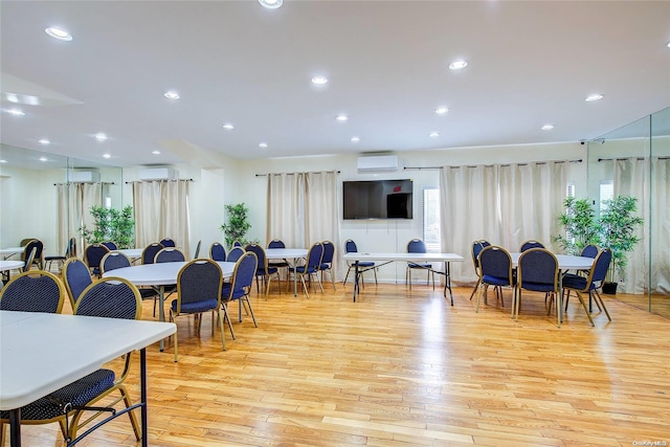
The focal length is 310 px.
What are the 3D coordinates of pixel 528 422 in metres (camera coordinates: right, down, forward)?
(1.17, 1.20, 1.85)

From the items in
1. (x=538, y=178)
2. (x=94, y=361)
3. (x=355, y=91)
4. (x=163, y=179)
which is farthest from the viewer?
(x=163, y=179)

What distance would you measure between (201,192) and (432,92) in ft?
17.1

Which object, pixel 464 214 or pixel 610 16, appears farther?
pixel 464 214

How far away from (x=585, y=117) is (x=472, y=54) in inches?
108

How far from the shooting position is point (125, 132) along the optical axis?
15.2ft

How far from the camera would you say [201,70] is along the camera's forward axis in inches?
107

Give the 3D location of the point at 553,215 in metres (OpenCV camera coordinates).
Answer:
(3.91, -0.15, 5.49)

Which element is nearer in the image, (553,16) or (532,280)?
(553,16)

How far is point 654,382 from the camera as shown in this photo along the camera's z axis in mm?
2301

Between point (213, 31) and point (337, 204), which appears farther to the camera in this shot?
point (337, 204)

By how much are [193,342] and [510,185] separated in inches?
223

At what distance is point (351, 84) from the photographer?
9.89 feet

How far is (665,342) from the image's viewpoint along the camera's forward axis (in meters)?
3.07

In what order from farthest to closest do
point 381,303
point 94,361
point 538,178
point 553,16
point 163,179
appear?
point 163,179 → point 538,178 → point 381,303 → point 553,16 → point 94,361

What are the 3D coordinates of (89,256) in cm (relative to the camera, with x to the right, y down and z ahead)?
(-415, 57, 519)

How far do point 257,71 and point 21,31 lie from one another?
159 cm

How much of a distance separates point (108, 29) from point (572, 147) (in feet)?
22.0

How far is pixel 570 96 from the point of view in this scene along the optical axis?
337cm

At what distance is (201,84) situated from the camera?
301 cm

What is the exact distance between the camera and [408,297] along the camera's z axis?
16.2 ft

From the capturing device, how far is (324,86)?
10.0ft

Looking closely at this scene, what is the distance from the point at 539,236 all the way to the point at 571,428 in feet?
14.8
